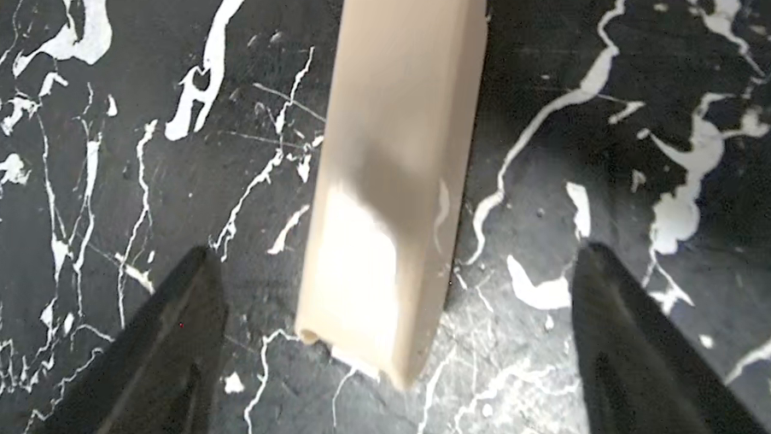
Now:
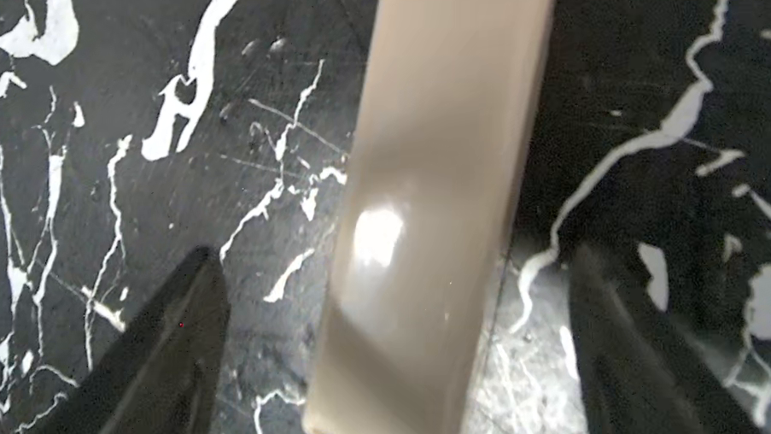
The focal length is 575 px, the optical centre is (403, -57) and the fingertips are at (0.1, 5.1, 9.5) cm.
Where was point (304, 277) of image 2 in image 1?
[300, 231]
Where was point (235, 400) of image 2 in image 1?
[245, 341]
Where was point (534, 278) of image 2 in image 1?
[485, 217]
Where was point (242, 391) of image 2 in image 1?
[251, 332]
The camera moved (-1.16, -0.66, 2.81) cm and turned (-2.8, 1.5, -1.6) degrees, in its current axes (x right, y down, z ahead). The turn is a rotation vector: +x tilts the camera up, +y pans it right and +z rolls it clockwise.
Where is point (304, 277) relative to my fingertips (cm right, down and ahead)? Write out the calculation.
In image 1: (300, 231)
Lens distortion: small
Corrected for the turn = (300, 231) rotated by (2.8, -1.5, 1.6) degrees = (279, 195)
Disparity in y = 195 - 277 = -82 px
Pixels from centre = 195 - (-57) = 252 px
Depth = (focal length * move down - pixels from centre * move ahead) / disparity = (575 * (-0.66) - 252 * 2.81) / (-82) = (-379.5 - 708.12) / (-82) = -1087.62 / (-82) = 13.3 cm
Right of the camera ≈ -2.3 cm
Down from the camera ≈ 7.2 cm
Offset = (right, down, depth) - fingertips = (-2.3, 7.2, 13.3) - (0.1, 5.1, 9.5) = (-2.4, 2.1, 3.8) cm
Would closing now pinch that exact spot? no
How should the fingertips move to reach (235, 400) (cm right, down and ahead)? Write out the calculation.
In image 1: (245, 341)
Lens distortion: small
Corrected for the turn = (245, 341) rotated by (2.8, -1.5, 1.6) degrees = (224, 299)
Disparity in y = 299 - 400 = -101 px
Pixels from centre = 299 - (-57) = 356 px
Depth = (focal length * move down - pixels from centre * move ahead) / disparity = (575 * (-0.66) - 356 * 2.81) / (-101) = (-379.5 - 1000.36) / (-101) = -1379.86 / (-101) = 13.7 cm
Right of the camera ≈ -4.0 cm
Down from the camera ≈ 10.2 cm
Offset = (right, down, depth) - fingertips = (-4.0, 10.2, 13.7) - (0.1, 5.1, 9.5) = (-4.1, 5.1, 4.2) cm
Would closing now pinch that exact spot? no
